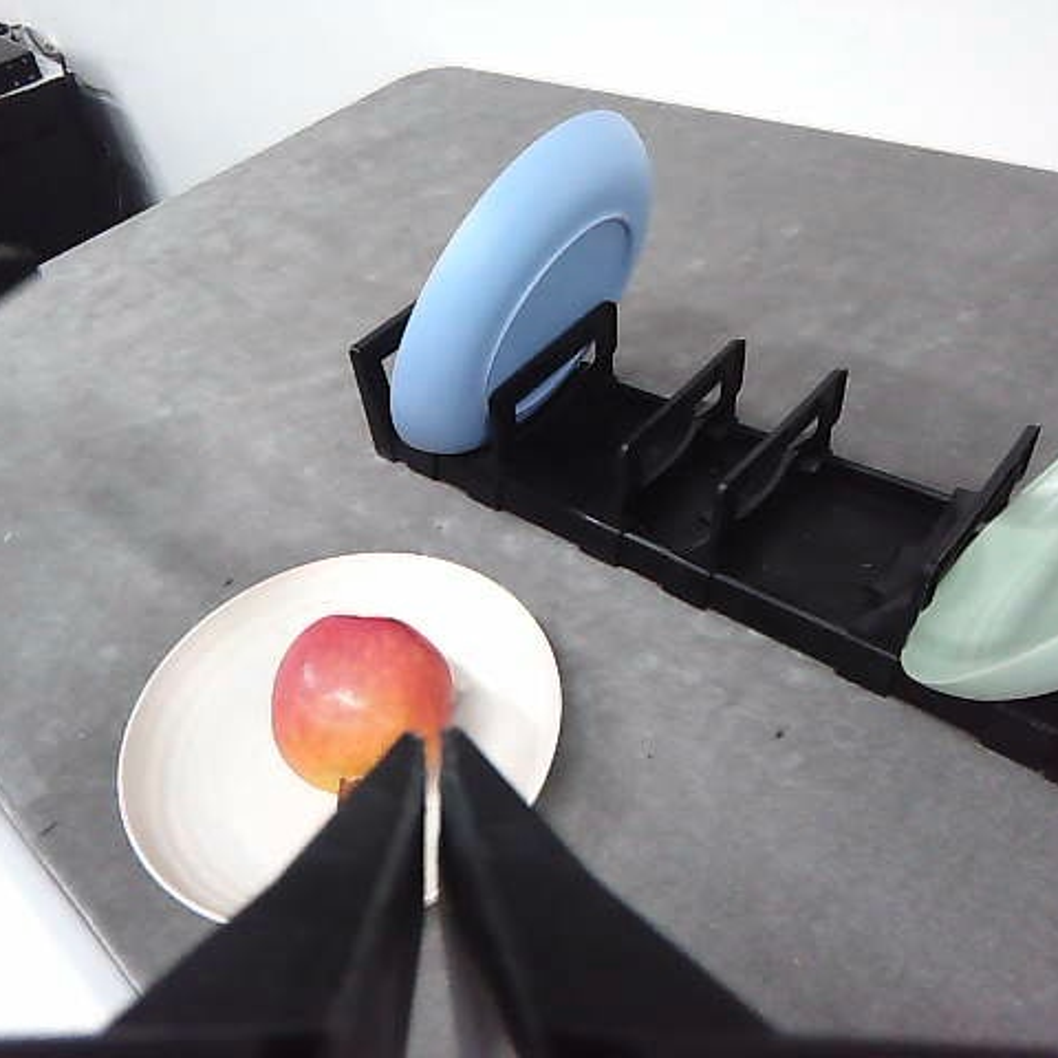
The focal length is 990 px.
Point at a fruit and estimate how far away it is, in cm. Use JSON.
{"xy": [355, 693], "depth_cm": 39.7}
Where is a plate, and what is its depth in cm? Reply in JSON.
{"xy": [199, 774], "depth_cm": 45.5}
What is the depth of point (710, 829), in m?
0.41
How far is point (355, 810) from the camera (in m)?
0.10
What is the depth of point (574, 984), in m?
0.07
